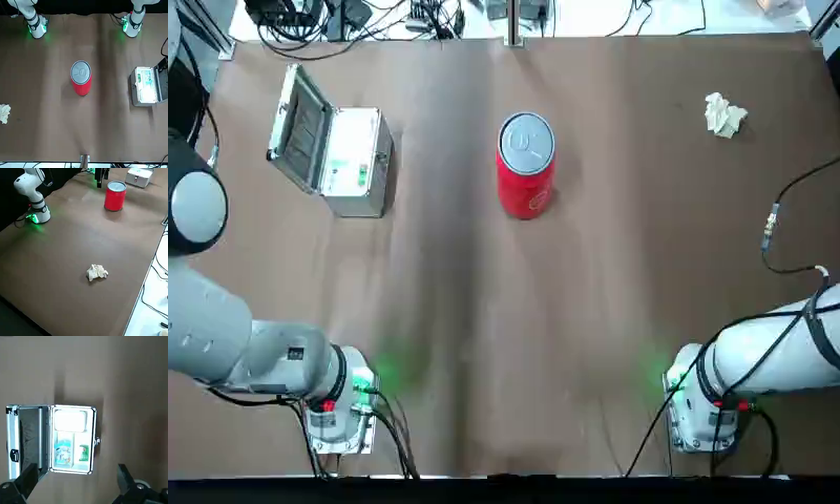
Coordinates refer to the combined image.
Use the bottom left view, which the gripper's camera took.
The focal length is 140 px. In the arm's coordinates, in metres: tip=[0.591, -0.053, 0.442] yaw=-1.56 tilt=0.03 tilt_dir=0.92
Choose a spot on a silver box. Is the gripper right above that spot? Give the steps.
Silver box: at (72, 438)
Where the gripper would land: (87, 425)
Error right in the image ≈ -0.056 m
Error up in the image ≈ -0.049 m
Image right, in the arm's axes = (cos(yaw), sin(yaw)) = (cos(-1.56), sin(-1.56)) = (0.011, -1.000)
Image up, in the arm's axes = (-sin(yaw), cos(yaw)) = (1.000, 0.011)
Move = error right × image right + error up × image up = -0.056 × (0.011, -1.000) + (-0.049) × (1.000, 0.011) = (-0.050, 0.055) m
New position = tip + move = (0.591, -0.053) + (-0.050, 0.055) = (0.541, 0.002) m
Distance to move = √((-0.050)² + 0.055²) = 0.074 m
Lined up (within 0.02 m)? 0.074 ≥ 0.02, so no
